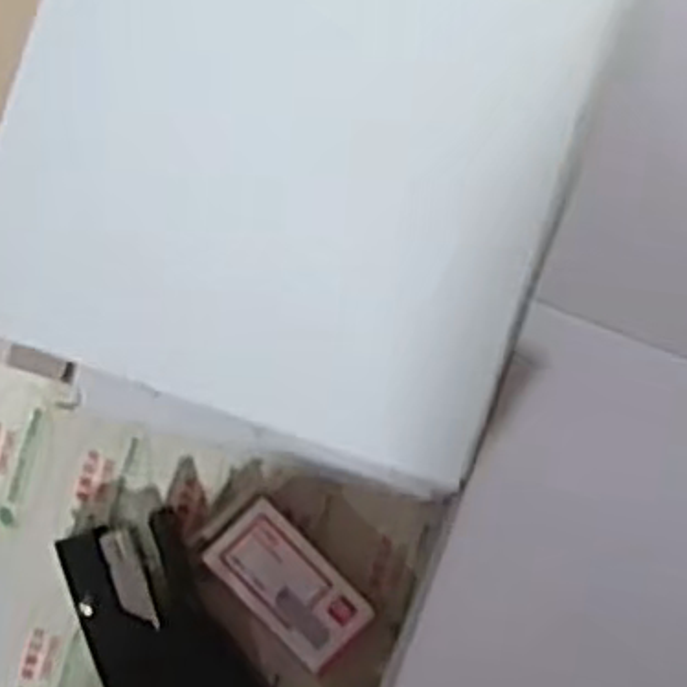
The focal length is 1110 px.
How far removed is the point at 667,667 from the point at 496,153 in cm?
23.8

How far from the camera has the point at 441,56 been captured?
32.2 cm

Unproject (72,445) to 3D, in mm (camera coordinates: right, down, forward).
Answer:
(-117, 44, 483)

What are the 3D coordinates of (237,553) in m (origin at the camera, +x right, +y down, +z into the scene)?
(-0.044, 0.089, 0.466)

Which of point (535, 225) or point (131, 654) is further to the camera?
point (131, 654)

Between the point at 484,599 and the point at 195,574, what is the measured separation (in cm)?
12.3

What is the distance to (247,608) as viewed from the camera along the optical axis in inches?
18.64

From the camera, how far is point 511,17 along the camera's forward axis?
1.048 feet

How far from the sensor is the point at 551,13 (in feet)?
1.042

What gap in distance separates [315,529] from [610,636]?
0.132 m

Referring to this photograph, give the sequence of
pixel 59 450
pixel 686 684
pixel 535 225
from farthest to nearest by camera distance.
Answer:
1. pixel 59 450
2. pixel 686 684
3. pixel 535 225

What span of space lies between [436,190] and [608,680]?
0.231m

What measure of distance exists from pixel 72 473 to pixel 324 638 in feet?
0.426

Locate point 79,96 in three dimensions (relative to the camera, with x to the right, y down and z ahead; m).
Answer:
(-0.075, -0.070, 0.322)

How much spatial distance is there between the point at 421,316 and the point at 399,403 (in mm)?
26

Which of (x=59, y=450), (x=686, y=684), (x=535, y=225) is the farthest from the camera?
(x=59, y=450)

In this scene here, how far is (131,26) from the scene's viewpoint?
0.322m

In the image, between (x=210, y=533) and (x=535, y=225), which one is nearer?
(x=535, y=225)

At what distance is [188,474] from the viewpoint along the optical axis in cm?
48.7

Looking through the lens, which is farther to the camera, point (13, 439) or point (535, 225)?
point (13, 439)

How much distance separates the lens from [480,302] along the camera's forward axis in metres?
0.317

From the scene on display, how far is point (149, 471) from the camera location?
0.484 m

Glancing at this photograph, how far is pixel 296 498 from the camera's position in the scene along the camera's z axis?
0.477m
